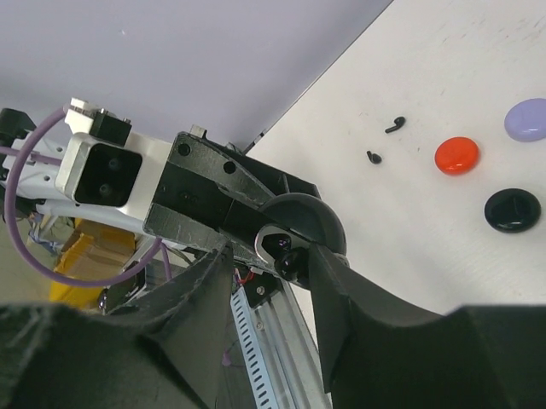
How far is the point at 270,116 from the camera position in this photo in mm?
791

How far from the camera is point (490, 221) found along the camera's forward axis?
35.4 centimetres

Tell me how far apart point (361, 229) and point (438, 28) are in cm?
34.0

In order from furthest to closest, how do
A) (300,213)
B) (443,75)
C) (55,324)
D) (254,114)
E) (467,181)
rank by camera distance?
(254,114) > (443,75) > (467,181) > (300,213) > (55,324)

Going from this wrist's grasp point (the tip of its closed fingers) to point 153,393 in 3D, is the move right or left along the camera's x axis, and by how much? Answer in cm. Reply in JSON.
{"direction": "left", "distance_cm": 2.0}

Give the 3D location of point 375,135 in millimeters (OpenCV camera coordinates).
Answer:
(158, -111, 516)

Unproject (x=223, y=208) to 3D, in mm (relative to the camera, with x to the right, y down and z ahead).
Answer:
(-35, 1, 231)

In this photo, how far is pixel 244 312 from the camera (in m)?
0.573

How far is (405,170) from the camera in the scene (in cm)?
45.9

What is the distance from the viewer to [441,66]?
48.4cm

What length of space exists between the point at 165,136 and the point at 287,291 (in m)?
0.445

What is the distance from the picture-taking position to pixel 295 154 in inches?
24.61

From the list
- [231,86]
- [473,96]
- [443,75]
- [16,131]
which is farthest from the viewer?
[231,86]

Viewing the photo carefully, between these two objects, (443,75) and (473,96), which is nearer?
(473,96)

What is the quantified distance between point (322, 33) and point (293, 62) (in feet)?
0.265

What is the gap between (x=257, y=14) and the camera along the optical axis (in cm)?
62.5

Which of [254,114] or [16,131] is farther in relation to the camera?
[254,114]

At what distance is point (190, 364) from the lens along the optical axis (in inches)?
2.83

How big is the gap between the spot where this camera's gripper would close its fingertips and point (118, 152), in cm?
12.9

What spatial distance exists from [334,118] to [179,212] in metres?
0.434

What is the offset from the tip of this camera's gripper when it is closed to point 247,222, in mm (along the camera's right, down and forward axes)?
(-17, -6, 85)

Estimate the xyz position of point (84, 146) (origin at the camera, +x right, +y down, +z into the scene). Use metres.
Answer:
(-0.114, -0.036, 0.198)

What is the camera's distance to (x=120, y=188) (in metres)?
0.223

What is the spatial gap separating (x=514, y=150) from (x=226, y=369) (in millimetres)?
519

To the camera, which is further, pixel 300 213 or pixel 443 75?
pixel 443 75

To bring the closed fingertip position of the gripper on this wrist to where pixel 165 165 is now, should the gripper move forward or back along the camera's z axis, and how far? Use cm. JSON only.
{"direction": "forward", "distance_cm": 7.1}

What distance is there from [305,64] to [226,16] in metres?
0.201
